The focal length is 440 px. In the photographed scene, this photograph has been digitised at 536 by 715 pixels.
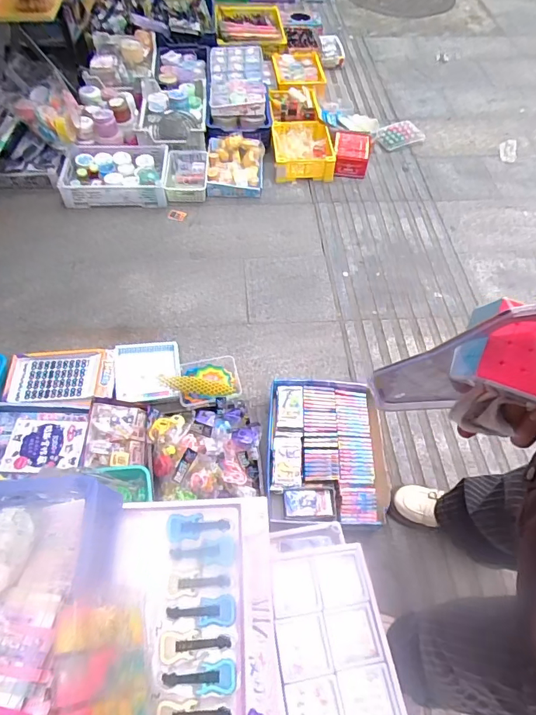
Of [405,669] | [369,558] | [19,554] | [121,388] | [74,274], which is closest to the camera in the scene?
[19,554]

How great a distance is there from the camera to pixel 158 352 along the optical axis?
4.250 feet

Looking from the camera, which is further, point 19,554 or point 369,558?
point 369,558

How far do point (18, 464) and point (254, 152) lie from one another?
1.389 meters

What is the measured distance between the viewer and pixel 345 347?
1384 mm

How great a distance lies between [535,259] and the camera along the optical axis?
160.4cm

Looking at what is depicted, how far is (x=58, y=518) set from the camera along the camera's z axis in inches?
24.87

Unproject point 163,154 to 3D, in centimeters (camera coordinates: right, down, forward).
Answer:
(-40.3, -78.4, 170.9)

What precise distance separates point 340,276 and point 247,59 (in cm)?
123.4

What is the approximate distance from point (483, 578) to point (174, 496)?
0.744m

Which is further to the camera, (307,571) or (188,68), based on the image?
(188,68)

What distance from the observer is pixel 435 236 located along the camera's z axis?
1669mm

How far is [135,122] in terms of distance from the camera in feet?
5.698

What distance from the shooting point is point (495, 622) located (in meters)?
0.525

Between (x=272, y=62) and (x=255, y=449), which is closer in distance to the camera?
(x=255, y=449)

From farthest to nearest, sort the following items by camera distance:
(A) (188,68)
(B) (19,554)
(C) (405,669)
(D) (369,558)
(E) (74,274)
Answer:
(A) (188,68) → (E) (74,274) → (D) (369,558) → (C) (405,669) → (B) (19,554)

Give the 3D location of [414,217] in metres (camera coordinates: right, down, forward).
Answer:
(0.569, -0.541, 1.712)

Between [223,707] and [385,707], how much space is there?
307 millimetres

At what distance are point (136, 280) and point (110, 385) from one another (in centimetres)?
41.9

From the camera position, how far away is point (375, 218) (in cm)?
169.2

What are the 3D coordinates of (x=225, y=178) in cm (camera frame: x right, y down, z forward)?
(-16.9, -71.3, 176.1)

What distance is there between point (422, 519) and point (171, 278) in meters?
1.048

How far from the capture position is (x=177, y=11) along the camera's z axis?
2071 millimetres
